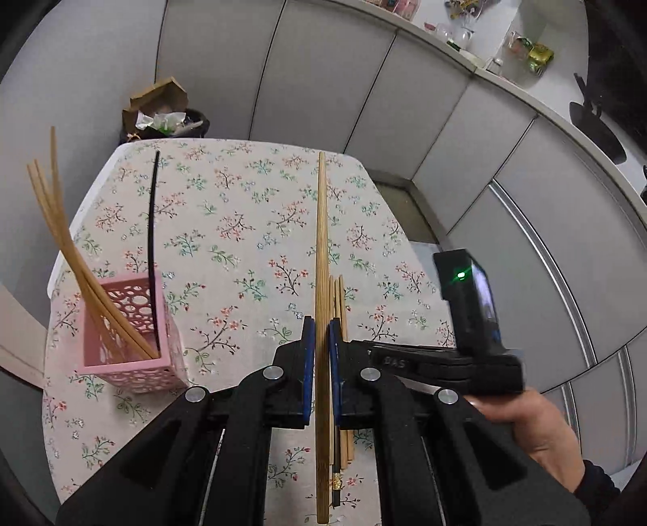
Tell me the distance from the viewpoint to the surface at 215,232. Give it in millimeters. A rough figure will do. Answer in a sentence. That's 325 mm.
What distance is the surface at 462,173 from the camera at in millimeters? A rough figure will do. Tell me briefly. 861 mm from the camera.
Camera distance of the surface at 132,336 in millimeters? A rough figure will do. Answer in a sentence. I'd say 157 mm.
